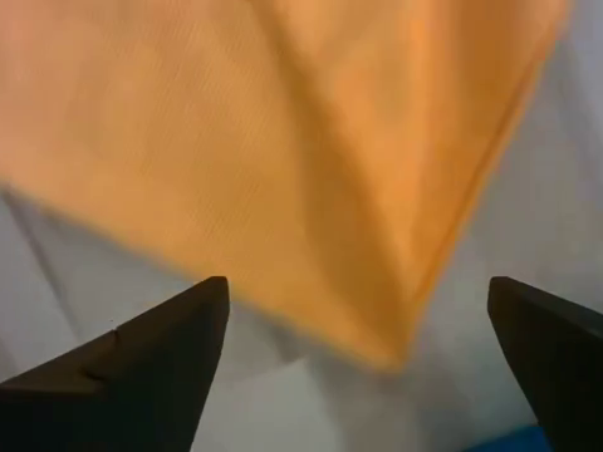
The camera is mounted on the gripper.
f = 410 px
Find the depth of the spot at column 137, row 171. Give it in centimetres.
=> roughly 18.0 cm
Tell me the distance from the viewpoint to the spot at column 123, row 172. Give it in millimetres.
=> roughly 181 mm
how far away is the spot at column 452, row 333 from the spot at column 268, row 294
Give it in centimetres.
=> roughly 8.2 cm
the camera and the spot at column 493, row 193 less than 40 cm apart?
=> yes
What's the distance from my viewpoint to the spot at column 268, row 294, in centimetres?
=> roughly 18.0 cm
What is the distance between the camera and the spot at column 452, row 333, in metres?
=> roughly 0.172 m
